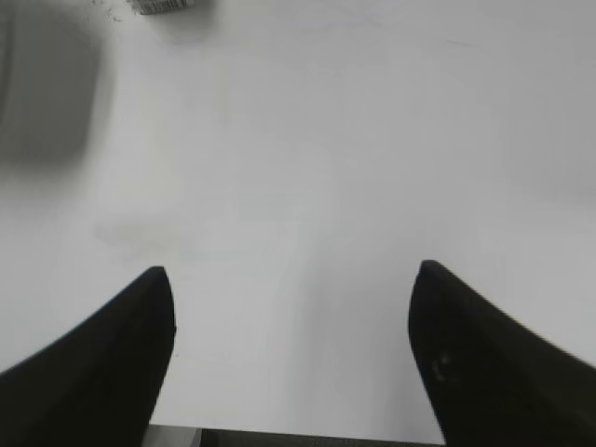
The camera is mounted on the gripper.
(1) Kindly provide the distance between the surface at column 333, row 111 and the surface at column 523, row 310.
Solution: 20.7 centimeters
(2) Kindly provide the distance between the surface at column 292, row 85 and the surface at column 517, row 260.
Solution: 21.4 centimeters
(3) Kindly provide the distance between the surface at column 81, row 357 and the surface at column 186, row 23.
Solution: 30.1 centimeters
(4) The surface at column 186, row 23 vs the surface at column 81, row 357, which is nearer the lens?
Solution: the surface at column 81, row 357
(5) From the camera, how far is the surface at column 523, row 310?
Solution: 34.7 centimeters
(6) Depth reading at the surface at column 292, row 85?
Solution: 33.7 centimeters
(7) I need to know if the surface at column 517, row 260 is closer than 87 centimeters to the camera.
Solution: yes
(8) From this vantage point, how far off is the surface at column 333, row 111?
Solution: 34.0 centimeters
